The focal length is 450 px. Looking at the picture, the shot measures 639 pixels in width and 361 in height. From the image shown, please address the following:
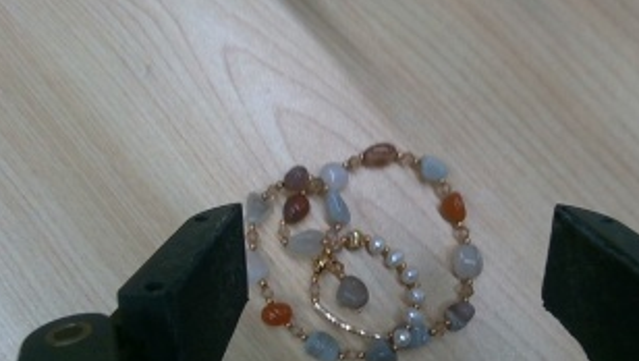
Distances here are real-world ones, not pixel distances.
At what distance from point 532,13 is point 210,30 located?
0.114 m

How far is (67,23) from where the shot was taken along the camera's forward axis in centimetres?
15.7

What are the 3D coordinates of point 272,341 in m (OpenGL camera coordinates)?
(-0.014, -0.048, -0.135)

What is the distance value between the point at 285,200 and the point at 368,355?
0.055 metres

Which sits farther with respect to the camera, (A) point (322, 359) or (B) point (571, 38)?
(B) point (571, 38)

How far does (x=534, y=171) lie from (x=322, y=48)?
0.083m

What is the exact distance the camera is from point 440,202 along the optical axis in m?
0.144

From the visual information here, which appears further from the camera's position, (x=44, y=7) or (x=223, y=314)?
(x=44, y=7)

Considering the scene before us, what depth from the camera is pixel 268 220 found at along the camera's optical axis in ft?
0.470

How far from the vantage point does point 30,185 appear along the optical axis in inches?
5.72

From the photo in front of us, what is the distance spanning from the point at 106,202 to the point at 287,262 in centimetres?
5.9

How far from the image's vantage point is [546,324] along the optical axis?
0.445ft

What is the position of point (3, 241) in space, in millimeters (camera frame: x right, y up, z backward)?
(-94, -19, -141)

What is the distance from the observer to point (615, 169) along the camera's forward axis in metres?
0.148

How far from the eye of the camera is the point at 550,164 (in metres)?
0.148

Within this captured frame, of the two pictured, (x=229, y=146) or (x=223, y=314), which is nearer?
(x=223, y=314)

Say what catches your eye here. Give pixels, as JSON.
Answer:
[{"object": "gold chain", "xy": [359, 256]}]

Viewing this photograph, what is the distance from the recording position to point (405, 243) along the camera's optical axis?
0.141m
